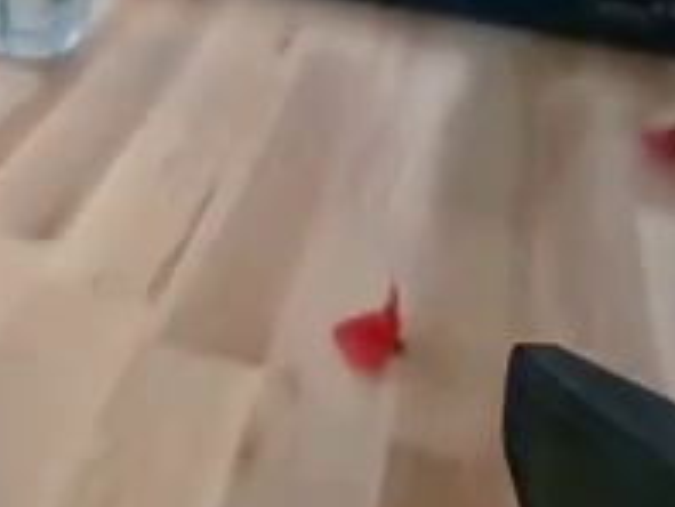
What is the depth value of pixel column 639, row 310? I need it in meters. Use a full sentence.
Pixel column 639, row 310 sits 0.446 m from the camera.
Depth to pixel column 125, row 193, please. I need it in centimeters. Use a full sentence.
Pixel column 125, row 193 appears at a camera distance of 45.4 cm.
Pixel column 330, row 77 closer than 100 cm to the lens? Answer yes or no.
Yes.
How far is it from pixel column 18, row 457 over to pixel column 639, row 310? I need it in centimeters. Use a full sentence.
The straight-line distance between pixel column 18, row 457 and pixel column 639, row 310 is 24.5 cm.
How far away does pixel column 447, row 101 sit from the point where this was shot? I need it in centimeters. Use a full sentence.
The depth of pixel column 447, row 101 is 58.7 cm.
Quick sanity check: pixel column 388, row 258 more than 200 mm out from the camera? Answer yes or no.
Yes.
